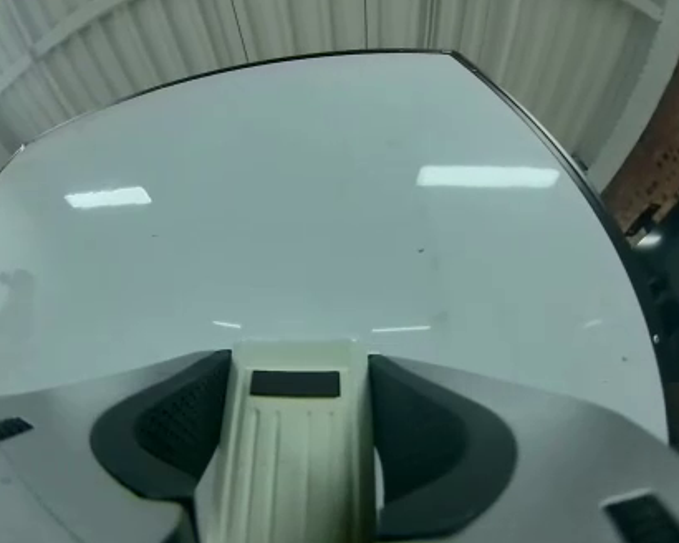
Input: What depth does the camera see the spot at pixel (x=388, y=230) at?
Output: about 160 millimetres
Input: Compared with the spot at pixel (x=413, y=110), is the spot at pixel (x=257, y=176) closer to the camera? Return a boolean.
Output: true
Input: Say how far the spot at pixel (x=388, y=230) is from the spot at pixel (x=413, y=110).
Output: about 161 millimetres
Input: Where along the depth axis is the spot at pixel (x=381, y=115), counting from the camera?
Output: about 222 millimetres
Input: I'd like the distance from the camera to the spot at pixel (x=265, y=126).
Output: about 219 millimetres
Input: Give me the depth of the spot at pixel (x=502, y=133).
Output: about 208 millimetres
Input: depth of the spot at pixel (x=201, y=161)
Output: about 199 millimetres
